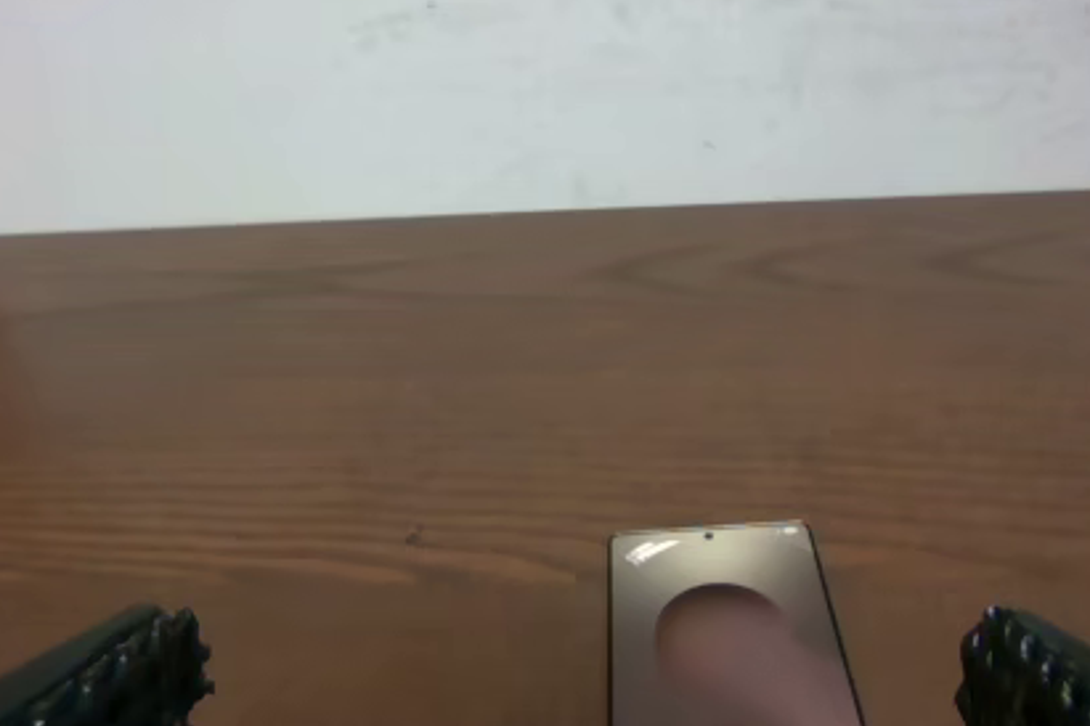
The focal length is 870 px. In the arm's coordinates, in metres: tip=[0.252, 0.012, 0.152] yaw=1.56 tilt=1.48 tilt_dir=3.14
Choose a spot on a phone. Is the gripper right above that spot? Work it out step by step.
Phone: at (738, 719)
Where the gripper would land: below the image
Gap right in the image ≈ 0.039 m
Gap up in the image ≈ 0.104 m
Image right, in the arm's axes = (cos(yaw), sin(yaw)) = (cos(1.56), sin(1.56)) = (0.011, 1.000)
Image up, in the arm's axes = (-sin(yaw), cos(yaw)) = (-1.000, 0.011)
Move = gap right * image right + gap up * image up = 0.039 * (0.011, 1.000) + 0.104 * (-1.000, 0.011) = (-0.104, 0.040) m
Goal = tip + move = (0.252, 0.012) + (-0.104, 0.040) = (0.148, 0.052) m
Length of the move = sqrt((-0.104)^2 + 0.040^2) = 0.111 m
Lined up (within 0.02 m)? 0.111 >= 0.02, so no
